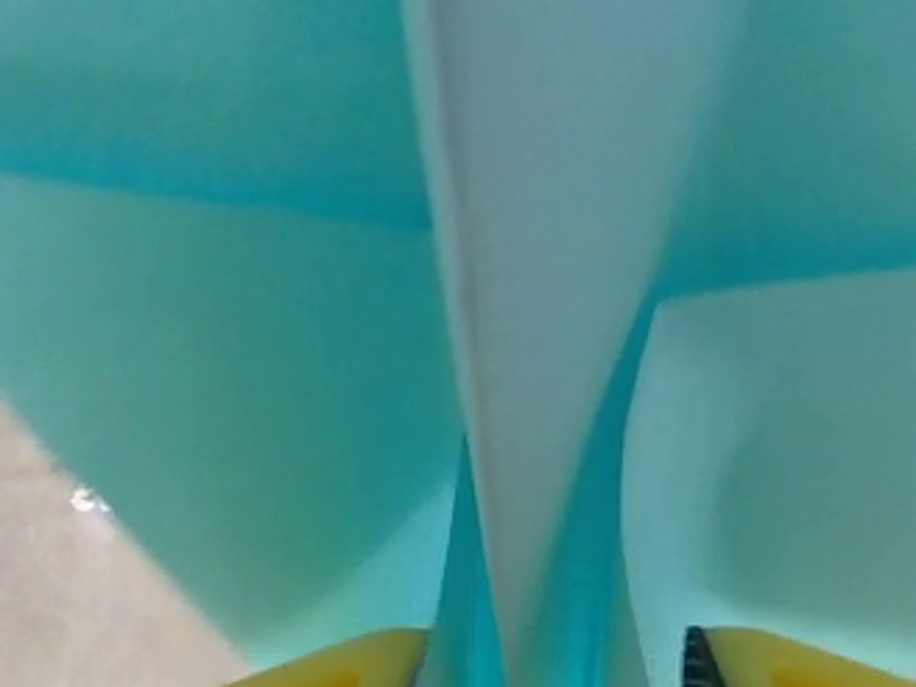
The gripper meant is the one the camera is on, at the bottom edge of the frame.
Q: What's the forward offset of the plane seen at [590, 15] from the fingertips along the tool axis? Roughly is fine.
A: 0.02 metres.
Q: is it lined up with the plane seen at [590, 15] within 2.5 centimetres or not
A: Nope.
